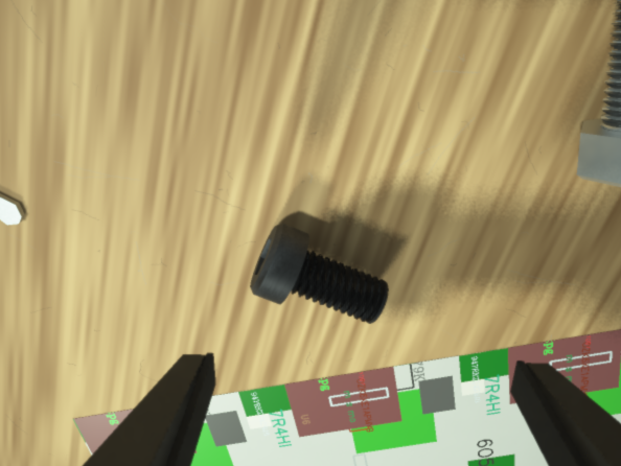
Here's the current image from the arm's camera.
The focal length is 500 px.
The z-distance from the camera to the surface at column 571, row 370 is 20 centimeters.
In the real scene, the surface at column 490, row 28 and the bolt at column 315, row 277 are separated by 9 centimeters, point to point.
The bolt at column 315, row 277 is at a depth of 16 centimeters.
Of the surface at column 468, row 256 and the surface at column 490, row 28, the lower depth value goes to the surface at column 490, row 28.
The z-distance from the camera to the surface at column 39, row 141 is 16 centimeters.
